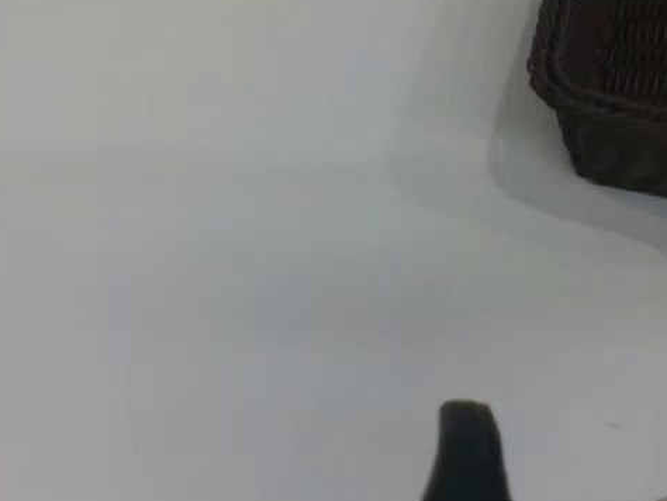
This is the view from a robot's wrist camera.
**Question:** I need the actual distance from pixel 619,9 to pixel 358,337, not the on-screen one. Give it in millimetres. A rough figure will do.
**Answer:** 304

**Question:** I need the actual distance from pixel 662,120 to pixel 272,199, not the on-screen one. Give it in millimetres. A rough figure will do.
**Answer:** 238

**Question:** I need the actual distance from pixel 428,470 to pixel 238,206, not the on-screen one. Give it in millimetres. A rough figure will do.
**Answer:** 203

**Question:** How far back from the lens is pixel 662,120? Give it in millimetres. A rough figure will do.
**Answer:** 433

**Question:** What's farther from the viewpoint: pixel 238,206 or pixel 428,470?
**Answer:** pixel 238,206

